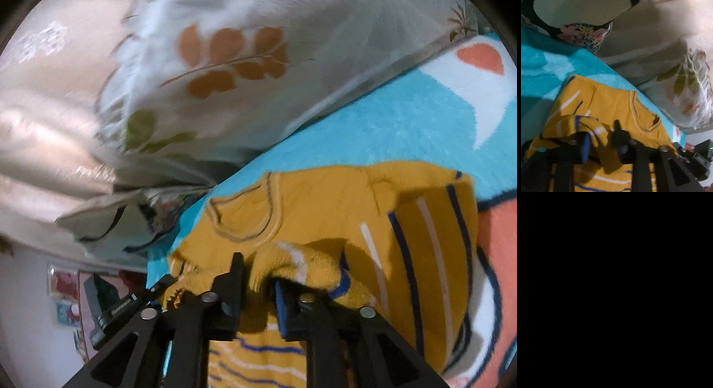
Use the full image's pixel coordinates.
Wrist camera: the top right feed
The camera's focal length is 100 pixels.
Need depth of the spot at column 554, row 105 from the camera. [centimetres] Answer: 11.5 cm
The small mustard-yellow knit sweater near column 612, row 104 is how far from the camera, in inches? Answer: 7.1 in
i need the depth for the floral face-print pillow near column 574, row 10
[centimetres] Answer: 8.1 cm
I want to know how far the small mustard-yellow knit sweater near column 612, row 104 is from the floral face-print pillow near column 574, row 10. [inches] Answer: 6.3 in
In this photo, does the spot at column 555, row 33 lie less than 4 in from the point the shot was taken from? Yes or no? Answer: no
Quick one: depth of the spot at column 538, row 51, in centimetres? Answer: 11.8 cm
